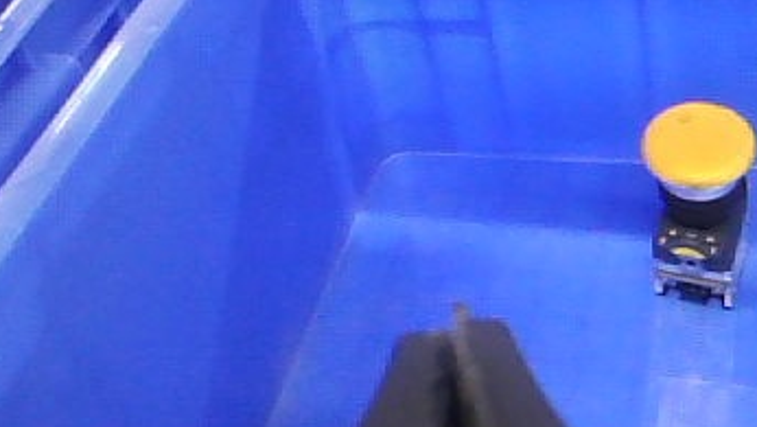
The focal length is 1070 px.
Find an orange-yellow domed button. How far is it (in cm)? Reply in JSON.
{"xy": [699, 143], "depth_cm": 35.9}
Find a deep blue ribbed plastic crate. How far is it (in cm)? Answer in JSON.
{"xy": [368, 110], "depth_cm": 46.4}
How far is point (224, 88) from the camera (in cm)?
36.1
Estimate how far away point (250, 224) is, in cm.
38.0
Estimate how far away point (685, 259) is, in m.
0.38
